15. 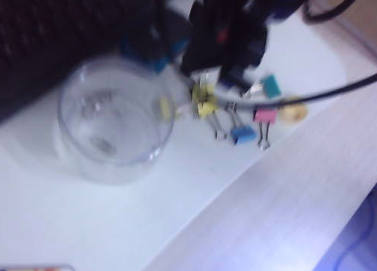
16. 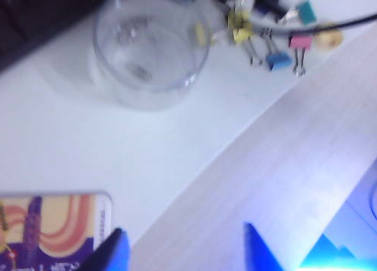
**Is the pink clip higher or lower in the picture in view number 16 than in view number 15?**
higher

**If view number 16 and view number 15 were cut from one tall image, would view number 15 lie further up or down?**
up

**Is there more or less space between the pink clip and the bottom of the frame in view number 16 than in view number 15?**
more

